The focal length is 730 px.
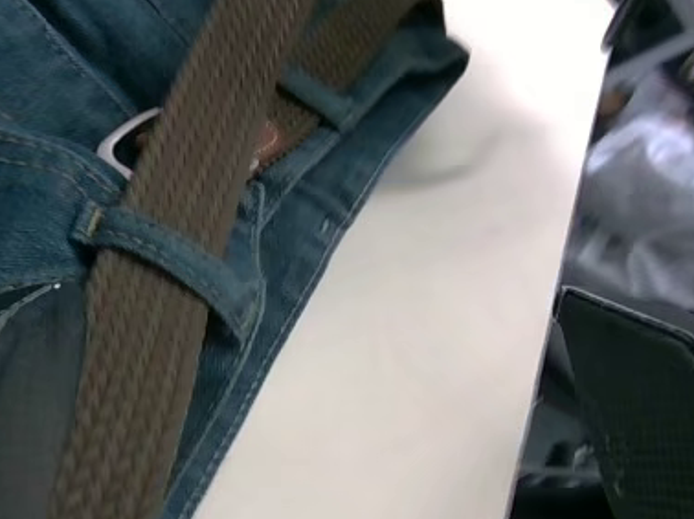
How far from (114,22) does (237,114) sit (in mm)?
71

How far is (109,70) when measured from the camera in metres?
0.216

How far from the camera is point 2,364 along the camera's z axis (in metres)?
0.067

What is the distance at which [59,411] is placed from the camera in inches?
3.51

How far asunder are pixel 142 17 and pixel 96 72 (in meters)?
0.034

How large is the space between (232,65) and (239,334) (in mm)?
72

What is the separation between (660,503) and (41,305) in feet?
0.235

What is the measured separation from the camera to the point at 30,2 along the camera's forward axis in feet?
0.674

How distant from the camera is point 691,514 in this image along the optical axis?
0.074 m

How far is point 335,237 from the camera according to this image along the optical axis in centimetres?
24.9

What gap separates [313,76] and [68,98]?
96 millimetres

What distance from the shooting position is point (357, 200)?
0.263m

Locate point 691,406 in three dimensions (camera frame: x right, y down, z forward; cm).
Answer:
(3.4, 1.5, 7.4)

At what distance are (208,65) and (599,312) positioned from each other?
4.95 inches

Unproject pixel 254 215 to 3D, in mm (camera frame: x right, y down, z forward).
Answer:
(-28, -13, 216)

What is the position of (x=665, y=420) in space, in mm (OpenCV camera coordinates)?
(33, 17, 78)

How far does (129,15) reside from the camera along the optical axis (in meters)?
0.230

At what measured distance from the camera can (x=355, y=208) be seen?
10.27 inches
